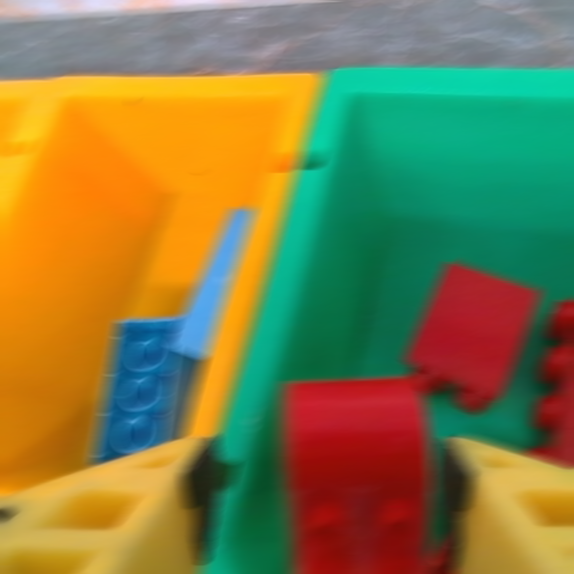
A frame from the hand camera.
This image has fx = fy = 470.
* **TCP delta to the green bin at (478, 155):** Right: 5.0 centimeters, up: 4.3 centimeters and forward: 8.8 centimeters.
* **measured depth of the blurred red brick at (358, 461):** 8.6 centimeters.
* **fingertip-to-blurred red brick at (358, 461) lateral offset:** Right: 0.5 centimeters.
